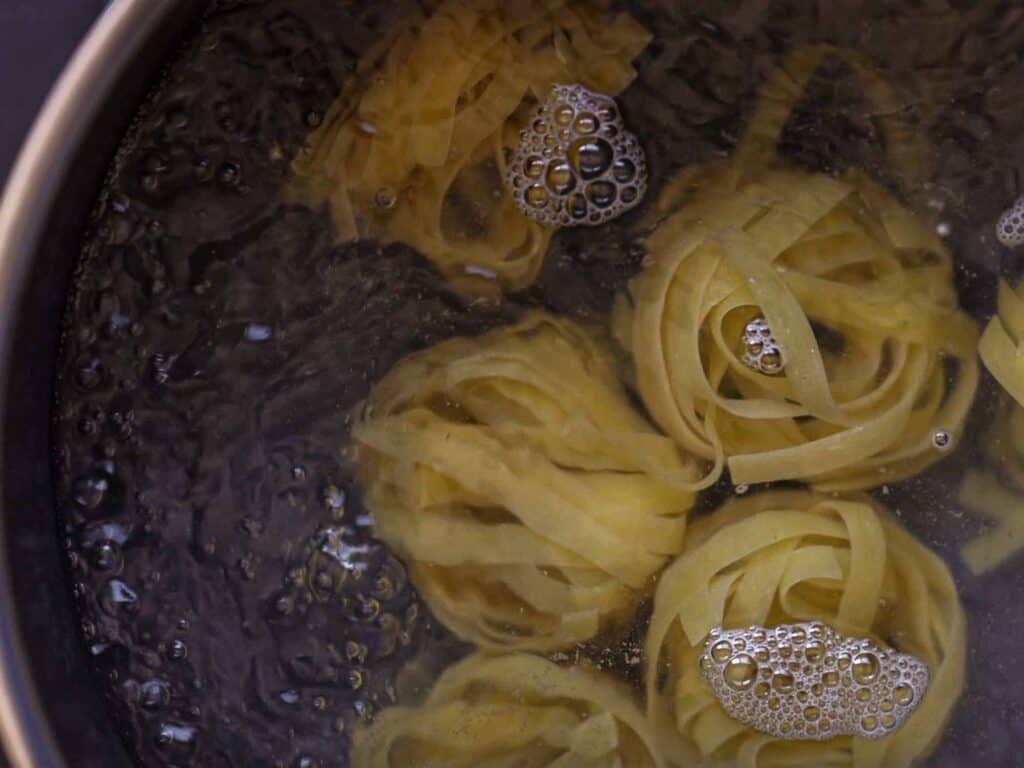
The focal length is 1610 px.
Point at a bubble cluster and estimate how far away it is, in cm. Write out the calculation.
Pixel: (812, 681)
Edges: (701, 667), (923, 695)
Size in pixels = sqrt((923 - 701)^2 + (695 - 667)^2) = 224 px
Real size: about 4.0 cm
Distance from the camera = focal length * real size / size in pixels = 1610 * 4.0 / 224 = 28.8 cm
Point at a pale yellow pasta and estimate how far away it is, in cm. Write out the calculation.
Pixel: (816, 312)
Edges: (690, 171), (908, 475)
Size in pixels = sqrt((908 - 690)^2 + (475 - 171)^2) = 374 px
Real size: about 6.7 cm
Distance from the camera = focal length * real size / size in pixels = 1610 * 6.7 / 374 = 28.8 cm
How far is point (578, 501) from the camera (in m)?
0.290
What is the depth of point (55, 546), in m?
0.248
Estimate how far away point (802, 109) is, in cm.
27.8
